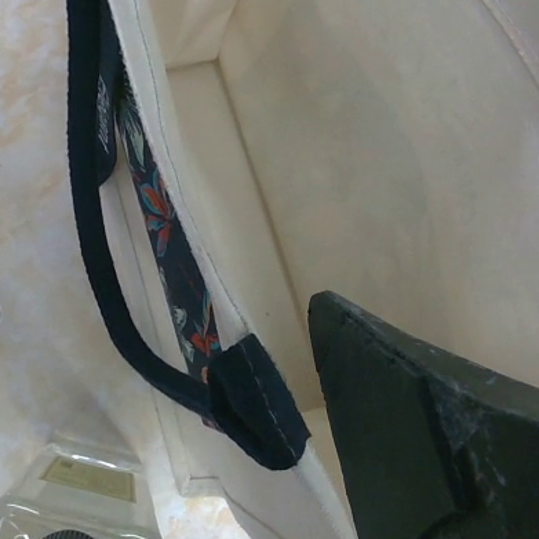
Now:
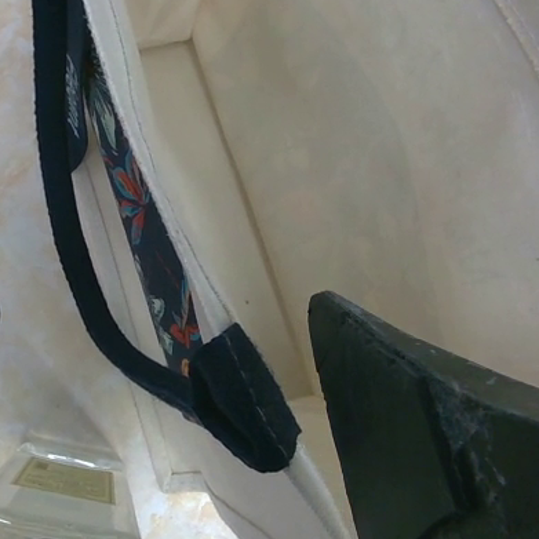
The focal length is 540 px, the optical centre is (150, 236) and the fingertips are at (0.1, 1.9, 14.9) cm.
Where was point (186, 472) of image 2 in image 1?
[204, 477]
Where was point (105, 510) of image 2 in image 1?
[126, 507]
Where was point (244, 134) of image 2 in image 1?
[268, 152]
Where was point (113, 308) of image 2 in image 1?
[136, 316]
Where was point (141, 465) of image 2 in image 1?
[160, 468]
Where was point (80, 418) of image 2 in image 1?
[103, 421]
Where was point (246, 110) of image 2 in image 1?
[269, 130]
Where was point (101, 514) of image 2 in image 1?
[122, 510]
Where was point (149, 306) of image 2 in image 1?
[172, 316]
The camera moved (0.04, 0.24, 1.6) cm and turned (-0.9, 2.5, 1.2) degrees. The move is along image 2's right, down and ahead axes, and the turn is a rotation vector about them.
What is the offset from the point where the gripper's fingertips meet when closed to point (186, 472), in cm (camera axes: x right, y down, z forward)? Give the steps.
Match in image 1: (204, 477)
Lens distortion: small
With the camera's turn undone = (204, 477) rotated by (0.9, -2.5, -1.2) degrees = (185, 465)
Disparity in y = 465 - 472 = -7 px, too small to triangulate
Depth by eye ≈ 36.9 cm
Right of the camera = (x - centre x) × depth / focal length = (186 - 150) × 36.9 / 540 = 2.5 cm
Down from the camera = (y - centre y) × depth / focal length = (472 - 236) × 36.9 / 540 = 16.1 cm
From the fingertips = (right, down, depth) - fingertips = (2.5, 16.1, 36.9) - (0.1, 1.9, 14.9) = (2.4, 14.2, 22.0) cm
Between the fingers? no
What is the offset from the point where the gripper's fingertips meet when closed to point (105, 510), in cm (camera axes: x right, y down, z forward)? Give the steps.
Match in image 1: (126, 507)
Lens distortion: small
With the camera's turn undone = (126, 507) rotated by (0.9, -2.5, -1.2) degrees = (108, 498)
Disparity in y = 498 - 510 = -12 px
Pixels from centre = 498 - 236 = 262 px
Depth = (focal length × move down - pixels from centre × move ahead) / disparity = (540 × 0.24 - 262 × 1.6) / (-12) = (129.6 - 419.2) / (-12) = -289.6 / (-12) = 24.1 cm
Right of the camera = (x - centre x) × depth / focal length = (105 - 150) × 24.1 / 540 = -2.0 cm
Down from the camera = (y - centre y) × depth / focal length = (510 - 236) × 24.1 / 540 = 12.2 cm
From the fingertips = (right, down, depth) - fingertips = (-2.0, 12.2, 24.1) - (0.1, 1.9, 14.9) = (-2.1, 10.3, 9.2) cm
Between the fingers? no
